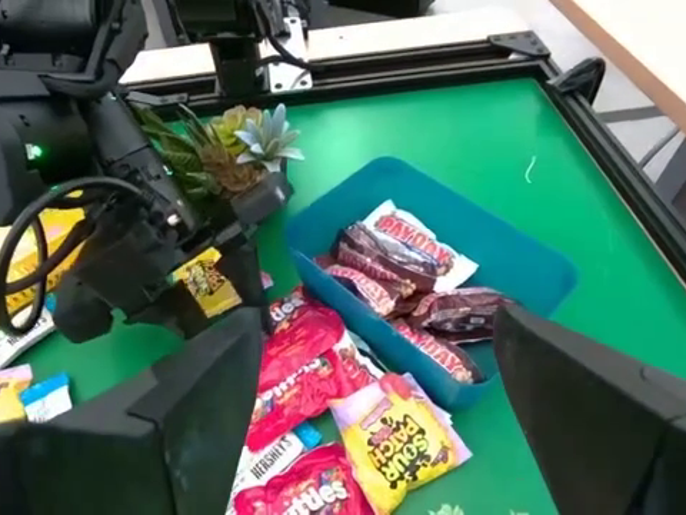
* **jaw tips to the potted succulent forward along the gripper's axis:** 26.5 centimetres
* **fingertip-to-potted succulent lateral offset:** left 9.1 centimetres
